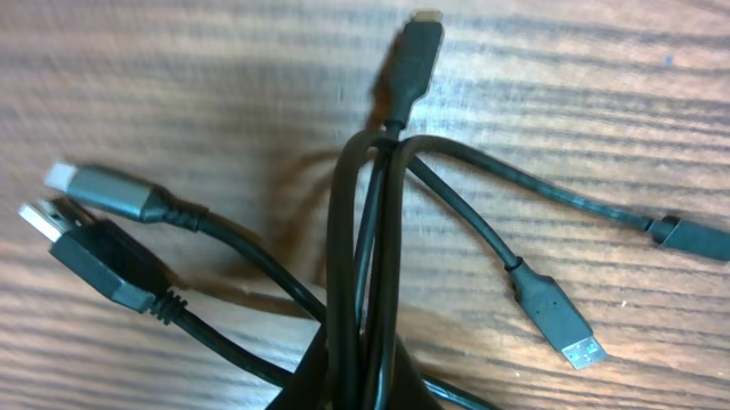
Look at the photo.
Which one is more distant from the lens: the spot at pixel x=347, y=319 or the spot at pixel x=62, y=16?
the spot at pixel x=62, y=16
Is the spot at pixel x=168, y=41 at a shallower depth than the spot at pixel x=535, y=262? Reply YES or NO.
YES
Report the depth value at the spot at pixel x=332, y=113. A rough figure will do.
0.12 m
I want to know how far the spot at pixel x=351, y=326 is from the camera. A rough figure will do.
0.07 m
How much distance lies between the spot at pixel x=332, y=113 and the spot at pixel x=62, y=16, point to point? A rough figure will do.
0.08 m
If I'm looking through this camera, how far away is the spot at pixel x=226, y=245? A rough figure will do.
0.12 m
